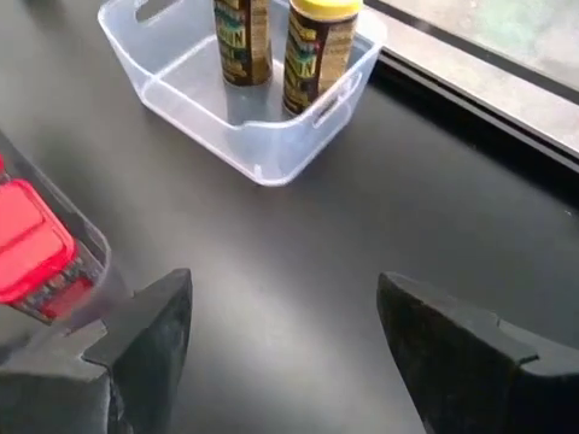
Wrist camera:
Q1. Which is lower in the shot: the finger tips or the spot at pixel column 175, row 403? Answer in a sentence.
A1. In the shot, the spot at pixel column 175, row 403 appears lower than the finger tips.

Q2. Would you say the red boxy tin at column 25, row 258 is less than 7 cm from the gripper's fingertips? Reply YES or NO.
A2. NO

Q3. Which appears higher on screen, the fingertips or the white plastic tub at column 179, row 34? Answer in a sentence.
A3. In the image, the white plastic tub at column 179, row 34 appears higher than the fingertips.

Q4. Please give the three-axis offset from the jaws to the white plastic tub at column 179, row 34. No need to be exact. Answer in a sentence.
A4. Move the gripper 8 cm to the left, 9 cm up and 32 cm forward.

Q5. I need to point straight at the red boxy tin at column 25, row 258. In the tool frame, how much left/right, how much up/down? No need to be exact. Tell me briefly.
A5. You'd move 13 cm to the left and 3 cm down.

